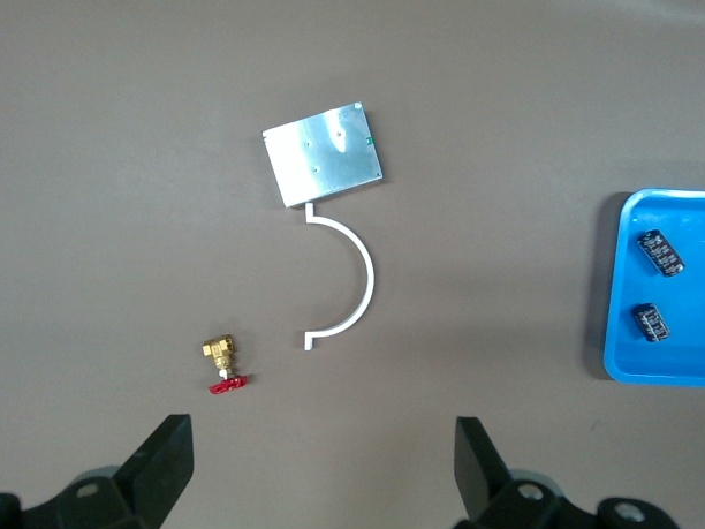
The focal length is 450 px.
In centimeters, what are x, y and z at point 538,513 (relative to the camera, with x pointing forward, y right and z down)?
(9.6, 4.1, 5.4)

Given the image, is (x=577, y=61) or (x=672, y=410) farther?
(x=672, y=410)

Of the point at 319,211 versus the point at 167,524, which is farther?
the point at 167,524

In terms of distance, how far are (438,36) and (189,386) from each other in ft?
1.93

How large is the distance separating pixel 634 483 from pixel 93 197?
34.44 inches

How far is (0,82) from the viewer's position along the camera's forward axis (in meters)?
0.59

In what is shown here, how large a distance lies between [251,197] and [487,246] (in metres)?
0.33

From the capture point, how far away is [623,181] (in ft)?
1.99

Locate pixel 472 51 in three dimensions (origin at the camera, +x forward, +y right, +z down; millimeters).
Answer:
(590, 158, -281)

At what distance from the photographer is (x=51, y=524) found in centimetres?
9.8

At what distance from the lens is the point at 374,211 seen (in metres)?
0.61

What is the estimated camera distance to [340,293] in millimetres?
621

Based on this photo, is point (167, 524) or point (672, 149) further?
point (167, 524)

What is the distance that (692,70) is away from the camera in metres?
0.59

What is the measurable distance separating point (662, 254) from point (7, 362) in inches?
36.24

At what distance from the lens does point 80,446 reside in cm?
64.0

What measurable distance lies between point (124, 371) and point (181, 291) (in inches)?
5.71

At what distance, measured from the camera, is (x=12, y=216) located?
60.8cm

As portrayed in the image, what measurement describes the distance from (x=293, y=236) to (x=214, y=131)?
174 millimetres

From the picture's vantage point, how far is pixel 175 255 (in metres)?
0.61

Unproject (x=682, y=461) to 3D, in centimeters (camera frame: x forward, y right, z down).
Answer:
(64.6, 48.4, 28.9)
